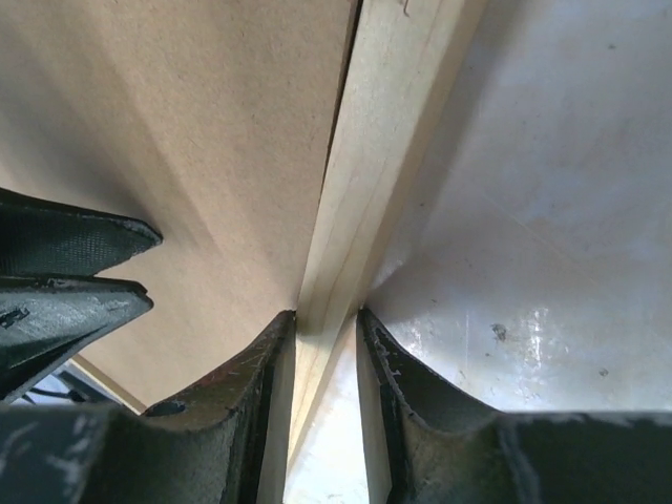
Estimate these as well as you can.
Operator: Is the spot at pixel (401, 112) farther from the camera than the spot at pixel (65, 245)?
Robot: no
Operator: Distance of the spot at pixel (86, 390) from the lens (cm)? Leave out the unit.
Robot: 58.4
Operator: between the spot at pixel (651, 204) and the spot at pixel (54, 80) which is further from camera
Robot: spot at pixel (54, 80)
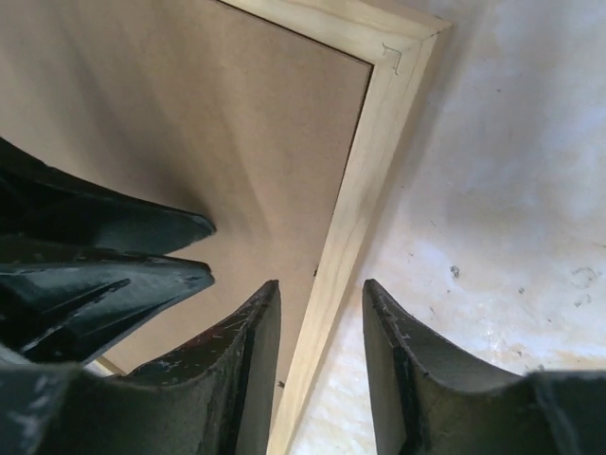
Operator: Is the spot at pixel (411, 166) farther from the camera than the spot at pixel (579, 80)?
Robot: yes
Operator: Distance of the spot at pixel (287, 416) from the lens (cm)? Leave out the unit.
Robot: 30.3
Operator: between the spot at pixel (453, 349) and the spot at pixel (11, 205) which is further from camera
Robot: spot at pixel (11, 205)
